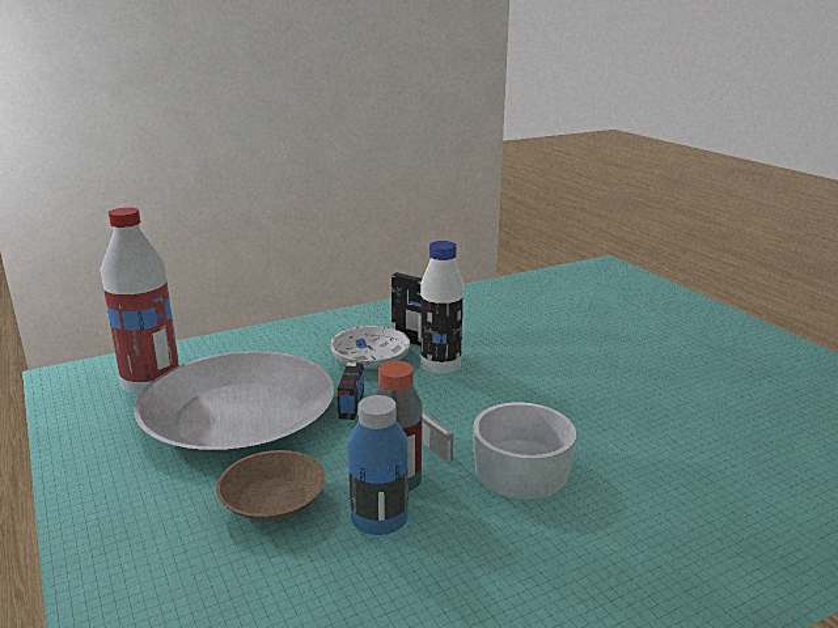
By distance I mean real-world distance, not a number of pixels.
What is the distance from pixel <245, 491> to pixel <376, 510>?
130 millimeters
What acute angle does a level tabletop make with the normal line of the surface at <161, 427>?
54°
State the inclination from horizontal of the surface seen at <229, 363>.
38°
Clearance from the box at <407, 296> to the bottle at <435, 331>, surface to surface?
24 millimeters
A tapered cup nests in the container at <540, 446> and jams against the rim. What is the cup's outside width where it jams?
84 millimeters
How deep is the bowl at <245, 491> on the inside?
18 millimeters
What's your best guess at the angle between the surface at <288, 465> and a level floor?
48°
